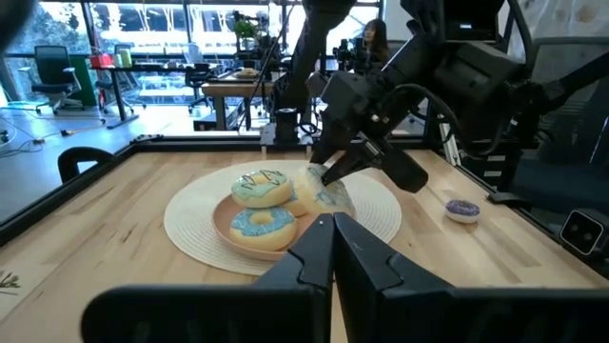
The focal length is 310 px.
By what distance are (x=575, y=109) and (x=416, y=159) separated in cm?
179.1

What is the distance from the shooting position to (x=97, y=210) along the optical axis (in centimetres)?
47.6

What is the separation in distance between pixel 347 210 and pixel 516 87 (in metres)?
0.225

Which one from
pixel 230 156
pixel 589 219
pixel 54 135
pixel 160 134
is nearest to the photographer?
pixel 589 219

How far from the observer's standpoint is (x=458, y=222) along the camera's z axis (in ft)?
1.487

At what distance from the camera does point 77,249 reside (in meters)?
0.383

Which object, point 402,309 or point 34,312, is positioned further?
point 34,312

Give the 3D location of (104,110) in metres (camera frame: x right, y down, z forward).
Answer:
(-2.895, -0.907, 4.372)

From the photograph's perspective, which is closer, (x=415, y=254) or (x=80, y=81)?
(x=415, y=254)

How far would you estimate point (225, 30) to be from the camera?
3.850 m

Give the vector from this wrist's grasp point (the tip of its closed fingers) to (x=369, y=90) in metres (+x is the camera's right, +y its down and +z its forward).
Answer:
(0.052, -0.101, 0.192)

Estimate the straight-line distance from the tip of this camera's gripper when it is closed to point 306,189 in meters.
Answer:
0.265

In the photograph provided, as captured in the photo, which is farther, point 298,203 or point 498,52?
point 298,203

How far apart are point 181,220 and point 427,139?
61.0cm

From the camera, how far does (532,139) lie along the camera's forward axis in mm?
798

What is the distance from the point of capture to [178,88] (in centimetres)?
416.0

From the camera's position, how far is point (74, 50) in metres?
4.022

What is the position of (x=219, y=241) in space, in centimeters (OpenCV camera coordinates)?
(-11.3, 8.7, 40.0)

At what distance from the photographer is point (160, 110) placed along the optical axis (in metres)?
4.478

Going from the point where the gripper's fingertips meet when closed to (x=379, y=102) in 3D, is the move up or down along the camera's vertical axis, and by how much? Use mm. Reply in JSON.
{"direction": "up", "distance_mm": 88}

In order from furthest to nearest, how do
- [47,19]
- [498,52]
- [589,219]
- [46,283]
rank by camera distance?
[47,19]
[589,219]
[46,283]
[498,52]

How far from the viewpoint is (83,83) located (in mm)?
4189

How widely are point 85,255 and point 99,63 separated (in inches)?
173.21

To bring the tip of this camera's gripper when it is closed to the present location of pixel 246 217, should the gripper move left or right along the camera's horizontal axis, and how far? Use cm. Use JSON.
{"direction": "left", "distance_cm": 8.6}

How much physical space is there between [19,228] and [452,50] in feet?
1.882

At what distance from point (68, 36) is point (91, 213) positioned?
4.819 meters

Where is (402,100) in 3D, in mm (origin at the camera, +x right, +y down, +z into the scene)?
(100, -76, 318)
